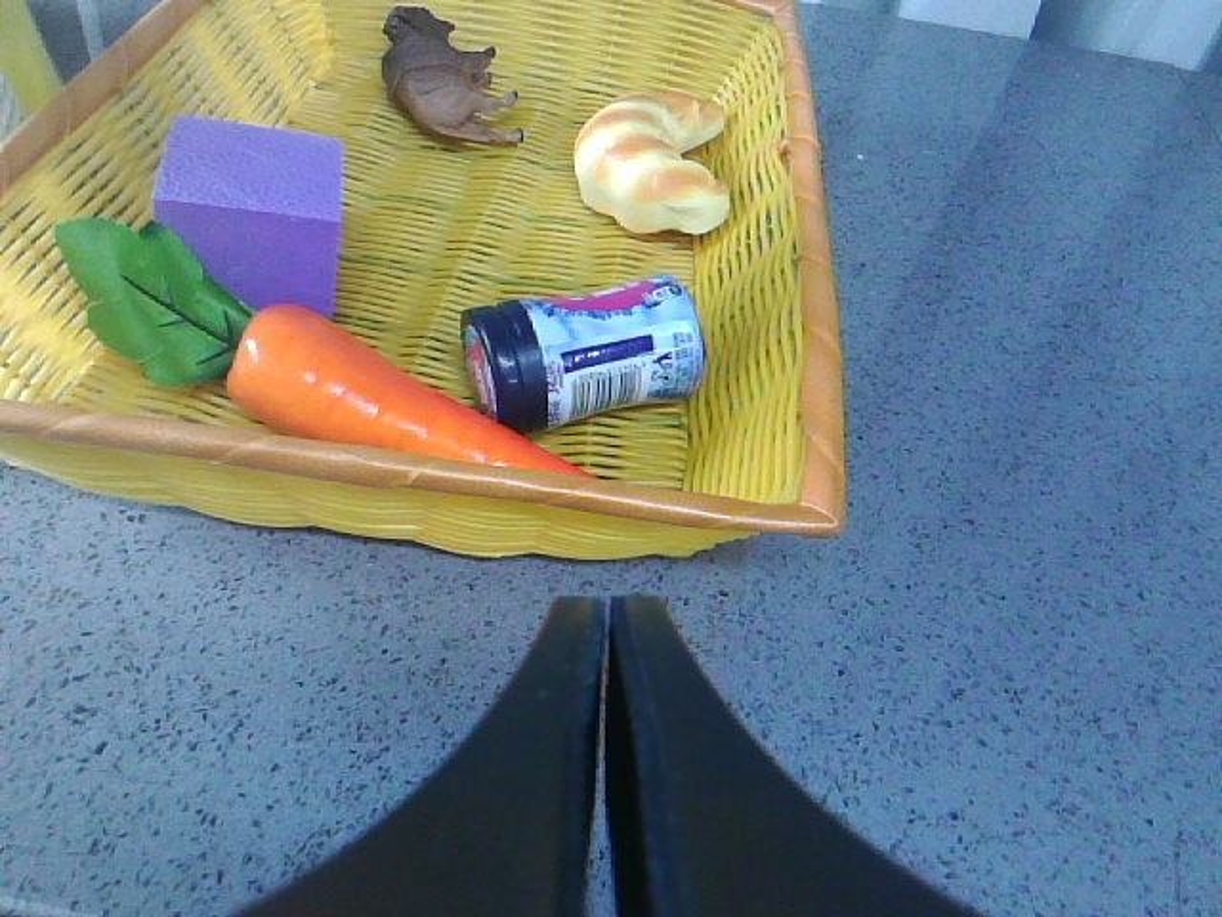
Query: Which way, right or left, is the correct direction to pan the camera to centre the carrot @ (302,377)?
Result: left
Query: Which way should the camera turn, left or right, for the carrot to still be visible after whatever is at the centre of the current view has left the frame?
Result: left
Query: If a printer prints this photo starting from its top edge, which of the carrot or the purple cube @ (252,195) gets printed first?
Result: the purple cube
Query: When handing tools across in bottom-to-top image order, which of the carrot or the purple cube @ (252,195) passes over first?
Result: the carrot
